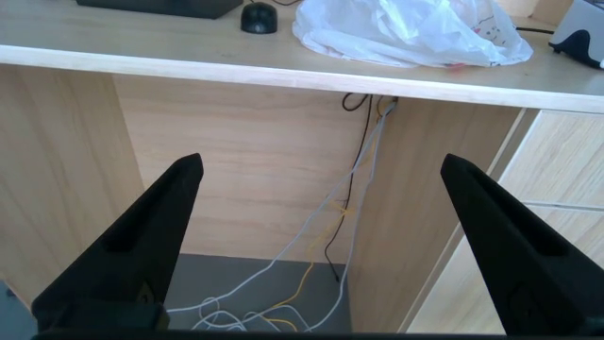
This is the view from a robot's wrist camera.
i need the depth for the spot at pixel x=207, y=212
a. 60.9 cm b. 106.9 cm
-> b
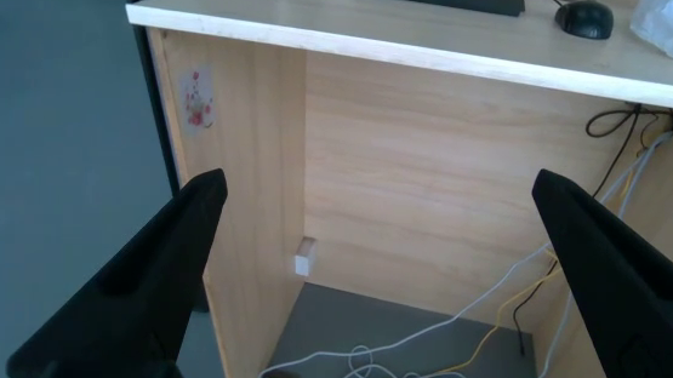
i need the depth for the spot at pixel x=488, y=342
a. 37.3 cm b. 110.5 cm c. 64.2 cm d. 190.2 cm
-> b
